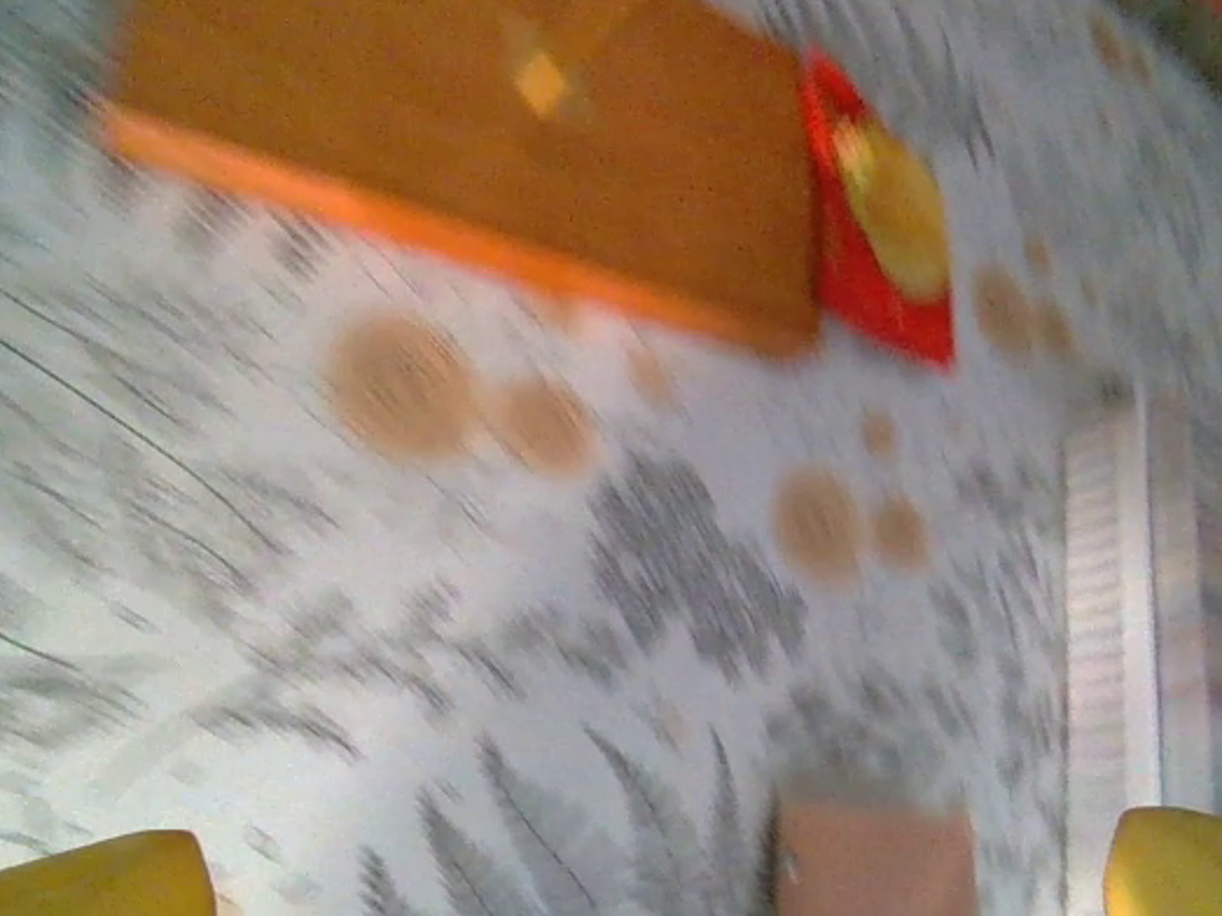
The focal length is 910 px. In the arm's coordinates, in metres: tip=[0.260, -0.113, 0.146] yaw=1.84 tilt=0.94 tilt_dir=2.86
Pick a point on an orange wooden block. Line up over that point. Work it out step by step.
Orange wooden block: at (346, 96)
Going straight down, the gripper lands at: (300, 847)
Error right in the picture ≈ -0.013 m, ignoring height (the point only appears right of the landing spot because of the viewpoint)
Error up in the picture ≈ 0.175 m
Picture right, in the arm's axes = (cos(yaw), sin(yaw)) = (cos(1.84), sin(1.84)) = (-0.266, 0.964)
Picture up, in the arm's axes = (-sin(yaw), cos(yaw)) = (-0.964, -0.266)
Move = error right * picture right + error up * picture up = -0.013 * (-0.266, 0.964) + 0.175 * (-0.964, -0.266) = (-0.165, -0.059) m
Goal = tip + move = (0.260, -0.113) + (-0.165, -0.059) = (0.095, -0.172) m
Length of the move = sqrt((-0.165)^2 + (-0.059)^2) = 0.175 m
Lined up already (within 0.02 m)? 0.175 >= 0.02, so no
